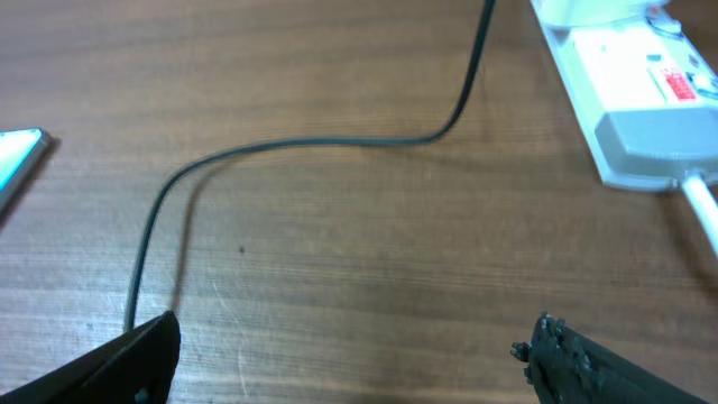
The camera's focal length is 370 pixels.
need to line the fingers up with the phone, which way, left or right? -> left
Measured only along the gripper's pointing direction, how far away from the fingertips is the phone in meters? Round it. Just the number. -> 0.18
